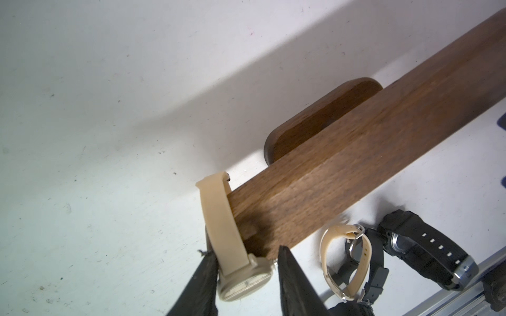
Operator: In order to align with the beige watch seen at (348, 232), should the arm translate left or right?
Robot: right
Operator: What's the depth to the beige watch seen at (348, 232) in centimeters?
Robot: approximately 19.5cm
